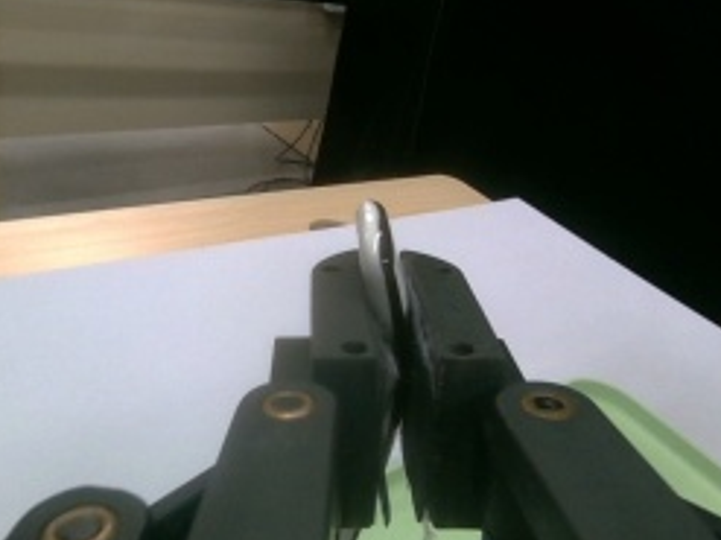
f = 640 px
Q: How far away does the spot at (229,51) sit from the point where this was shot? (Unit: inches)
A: Around 64.8 in.
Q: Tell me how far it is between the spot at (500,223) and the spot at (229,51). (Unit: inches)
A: Looks like 48.0 in.
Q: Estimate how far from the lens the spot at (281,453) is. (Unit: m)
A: Approximately 0.064 m.
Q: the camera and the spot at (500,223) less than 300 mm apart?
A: No
